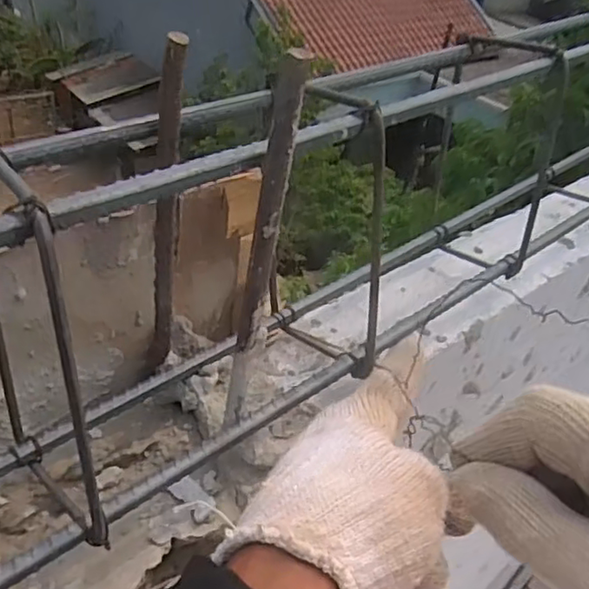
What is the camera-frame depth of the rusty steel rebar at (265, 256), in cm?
24.4
